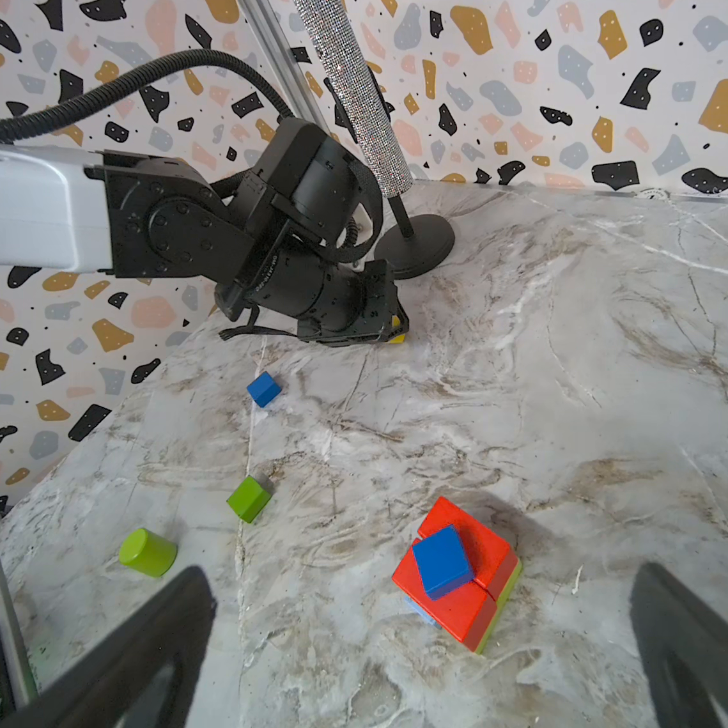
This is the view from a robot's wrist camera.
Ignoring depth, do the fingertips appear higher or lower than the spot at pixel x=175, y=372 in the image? The fingertips are lower in the image.
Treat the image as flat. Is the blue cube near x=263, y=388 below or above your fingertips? The blue cube near x=263, y=388 appears above the fingertips in the image.
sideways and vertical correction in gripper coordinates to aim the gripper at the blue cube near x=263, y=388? It's 0.179 m left and 0.183 m down in the gripper's frame.
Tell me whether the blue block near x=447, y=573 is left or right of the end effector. Looks like right.
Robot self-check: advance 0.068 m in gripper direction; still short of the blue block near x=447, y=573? Yes
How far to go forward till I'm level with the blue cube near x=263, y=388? It's 0.361 m.
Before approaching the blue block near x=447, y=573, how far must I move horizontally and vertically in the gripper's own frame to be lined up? It's 0.017 m right and 0.146 m down.
